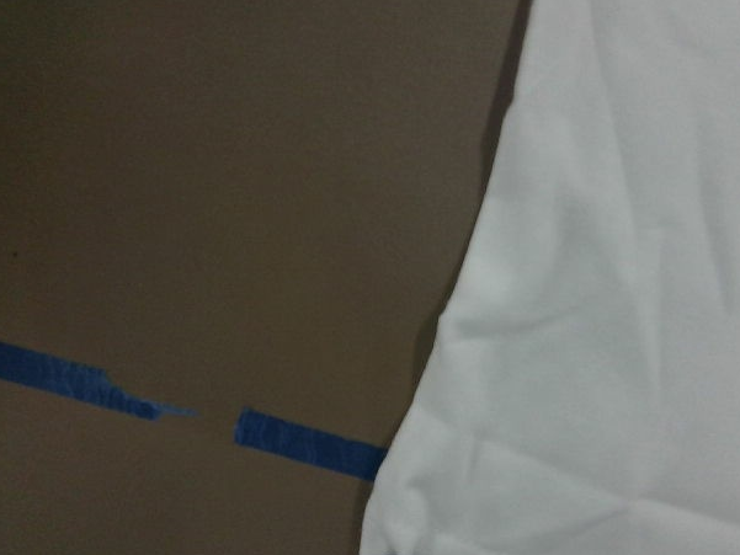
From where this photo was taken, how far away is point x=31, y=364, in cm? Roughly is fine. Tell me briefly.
The depth of point x=31, y=364 is 15 cm.
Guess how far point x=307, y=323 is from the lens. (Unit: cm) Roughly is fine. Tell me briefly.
From where the picture was taken, point x=307, y=323 is about 15 cm away.
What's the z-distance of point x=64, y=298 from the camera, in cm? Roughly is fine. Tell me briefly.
Looking through the camera, point x=64, y=298 is about 15 cm away.
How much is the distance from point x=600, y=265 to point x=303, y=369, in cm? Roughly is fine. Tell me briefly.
The direct distance between point x=600, y=265 and point x=303, y=369 works out to 8 cm.
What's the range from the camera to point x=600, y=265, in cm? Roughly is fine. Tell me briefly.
The camera sees point x=600, y=265 at a depth of 15 cm.
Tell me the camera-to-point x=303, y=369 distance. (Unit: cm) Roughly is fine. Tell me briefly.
The z-distance from the camera to point x=303, y=369 is 16 cm.
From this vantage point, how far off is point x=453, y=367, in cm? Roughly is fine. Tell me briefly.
The z-distance from the camera to point x=453, y=367 is 15 cm.
